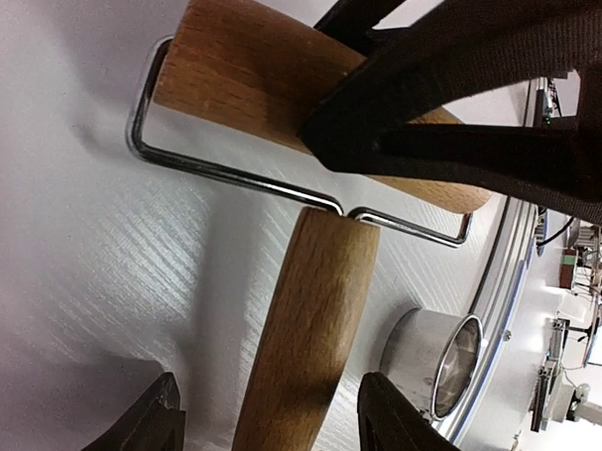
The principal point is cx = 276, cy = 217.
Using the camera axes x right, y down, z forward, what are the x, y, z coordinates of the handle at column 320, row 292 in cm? (1.1, 1.8, 7.9)
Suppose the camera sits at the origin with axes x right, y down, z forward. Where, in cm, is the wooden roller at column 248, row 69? (-0.5, -2.8, 6.0)
